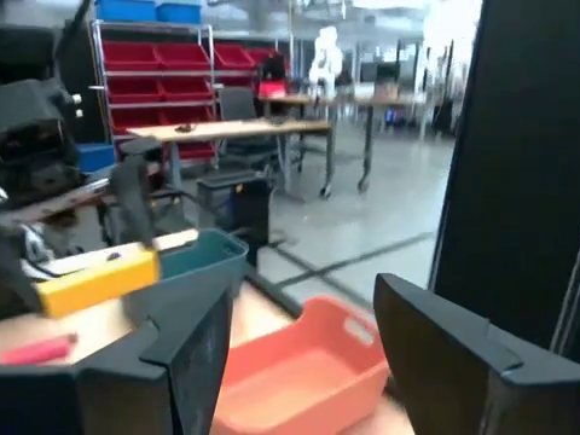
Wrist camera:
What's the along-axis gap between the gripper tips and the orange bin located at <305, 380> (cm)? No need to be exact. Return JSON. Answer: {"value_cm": 27}
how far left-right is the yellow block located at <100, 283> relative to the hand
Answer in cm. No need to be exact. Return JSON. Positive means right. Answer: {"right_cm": -12}
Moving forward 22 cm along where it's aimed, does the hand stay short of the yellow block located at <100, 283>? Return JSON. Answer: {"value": false}
